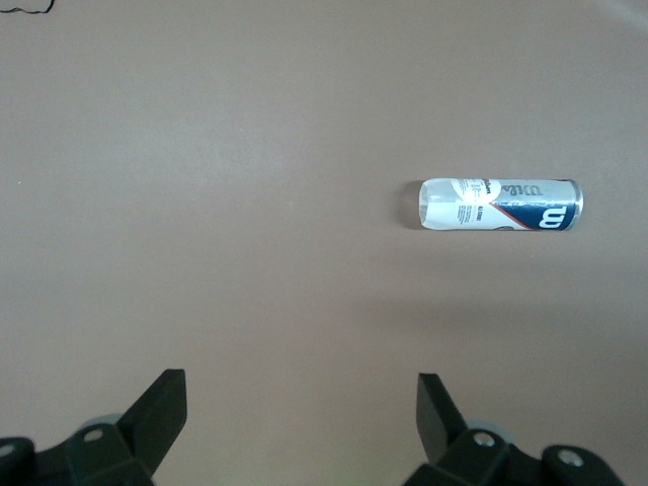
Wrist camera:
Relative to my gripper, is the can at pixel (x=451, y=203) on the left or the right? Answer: Right, that's it.
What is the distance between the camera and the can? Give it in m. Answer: About 0.547 meters from the camera.
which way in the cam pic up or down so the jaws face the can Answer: Direction: up.
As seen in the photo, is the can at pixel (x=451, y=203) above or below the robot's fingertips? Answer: The can at pixel (x=451, y=203) appears above the robot's fingertips in the photo.
